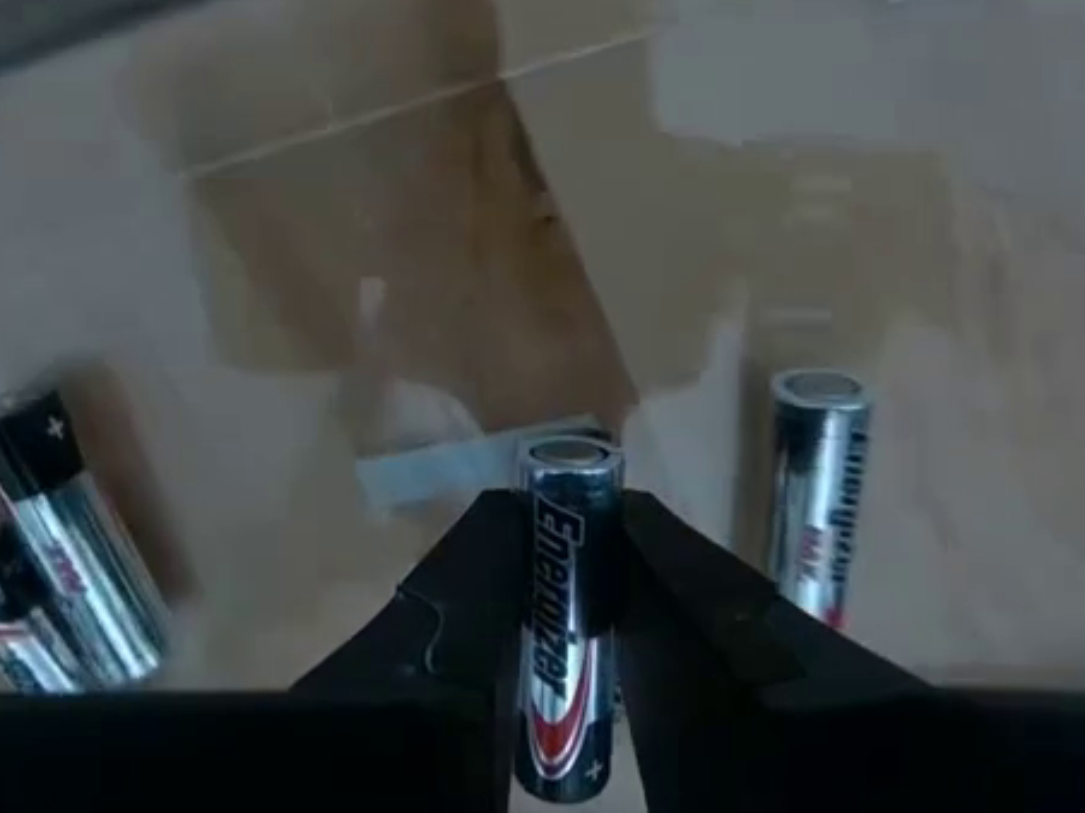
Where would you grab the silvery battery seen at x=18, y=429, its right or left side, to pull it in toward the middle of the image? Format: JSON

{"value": "right"}

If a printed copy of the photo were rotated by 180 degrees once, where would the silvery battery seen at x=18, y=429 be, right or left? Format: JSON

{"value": "right"}

